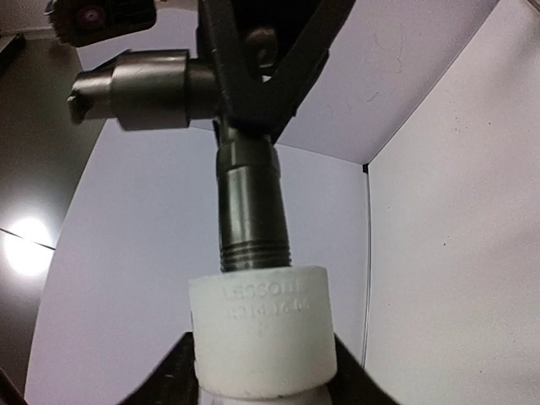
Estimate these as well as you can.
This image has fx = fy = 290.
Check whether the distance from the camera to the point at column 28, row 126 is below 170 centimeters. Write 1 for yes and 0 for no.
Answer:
1
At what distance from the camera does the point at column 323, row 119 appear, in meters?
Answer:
~0.81 meters
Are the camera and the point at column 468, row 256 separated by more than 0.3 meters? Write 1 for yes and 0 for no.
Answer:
1
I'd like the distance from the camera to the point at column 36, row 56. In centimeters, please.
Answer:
~97 centimeters
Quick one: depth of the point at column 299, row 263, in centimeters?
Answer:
~80 centimeters
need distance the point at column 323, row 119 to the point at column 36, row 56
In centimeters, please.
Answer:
~135 centimeters
